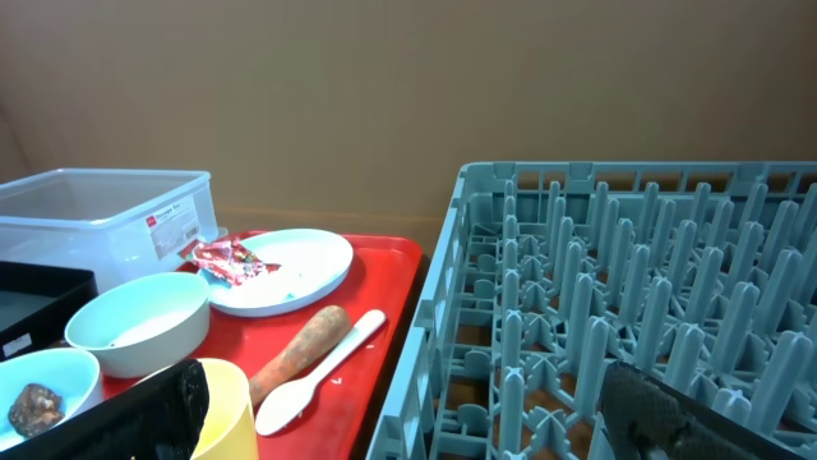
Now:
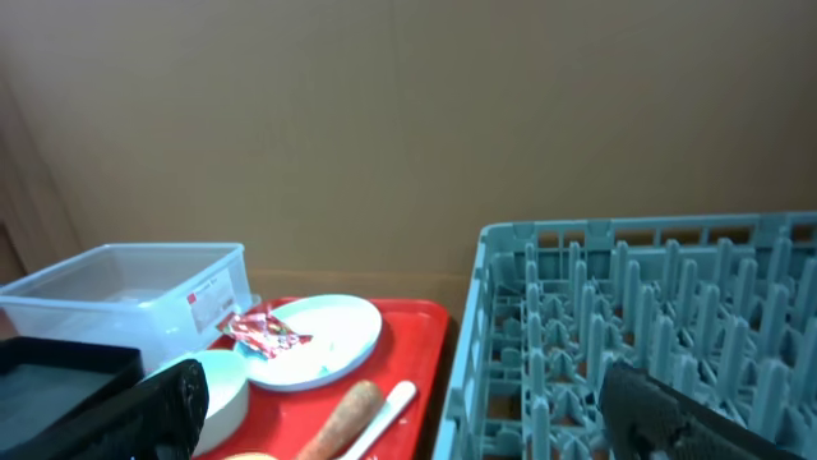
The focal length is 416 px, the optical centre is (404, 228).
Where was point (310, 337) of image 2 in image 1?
[278, 266]
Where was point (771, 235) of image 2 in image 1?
[748, 184]
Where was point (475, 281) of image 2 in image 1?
[452, 210]
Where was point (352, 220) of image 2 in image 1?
[328, 155]
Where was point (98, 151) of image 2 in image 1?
[49, 67]
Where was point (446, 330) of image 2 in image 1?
[418, 266]
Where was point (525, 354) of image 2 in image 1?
[498, 287]
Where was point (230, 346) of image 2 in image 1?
[192, 272]
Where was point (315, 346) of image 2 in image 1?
[283, 275]
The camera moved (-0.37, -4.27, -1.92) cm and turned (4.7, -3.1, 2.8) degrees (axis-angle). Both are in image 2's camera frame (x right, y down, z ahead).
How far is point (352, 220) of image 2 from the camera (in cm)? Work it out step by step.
Match in image 1: (328, 155)
Lens distortion: small
Without the rotation = (328, 155) rotated by (-4.7, 3.1, -2.8) degrees = (349, 193)
Shift in y = 193 - 220 = -27 px
Pixels from centre = 193 - 228 = -35 px
Depth = (focal length × move down - pixels from centre × move ahead) / shift = (416 × (-4.27) - (-35) × (-1.92)) / (-27) = (-1776.32 - 67.2) / (-27) = -1843.52 / (-27) = 68.3 cm
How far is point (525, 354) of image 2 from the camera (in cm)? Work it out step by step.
Match in image 1: (498, 287)
Lens distortion: small
Without the rotation = (498, 287) rotated by (-4.7, 3.1, -2.8) degrees = (527, 318)
Shift in y = 318 - 354 = -36 px
Pixels from centre = 318 - 228 = 90 px
Depth = (focal length × move down - pixels from centre × move ahead) / shift = (416 × (-4.27) - 90 × (-1.92)) / (-36) = (-1776.32 - (-172.8)) / (-36) = -1603.52 / (-36) = 44.5 cm
